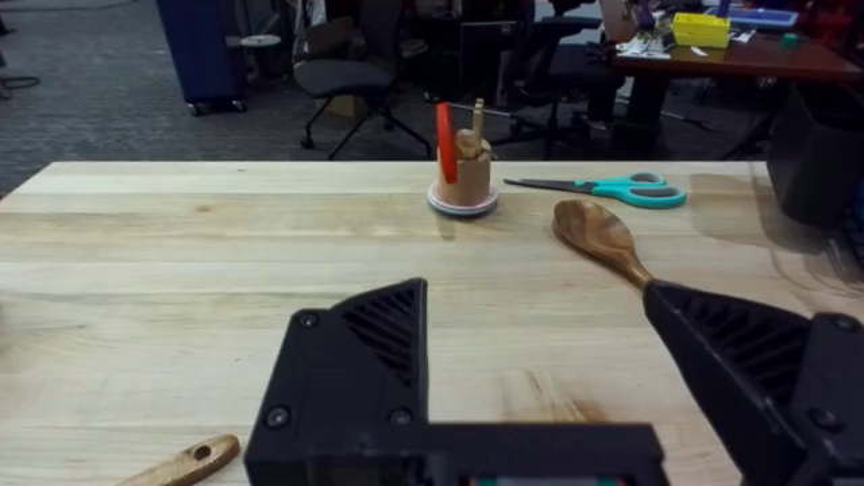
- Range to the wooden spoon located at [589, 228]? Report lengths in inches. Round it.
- 20 inches.
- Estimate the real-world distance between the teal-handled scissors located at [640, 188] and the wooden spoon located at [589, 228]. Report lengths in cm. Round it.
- Best guess: 13 centimeters.
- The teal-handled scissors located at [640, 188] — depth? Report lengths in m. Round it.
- Estimated at 0.58 meters.
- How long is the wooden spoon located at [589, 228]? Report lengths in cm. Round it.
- Roughly 10 centimeters.
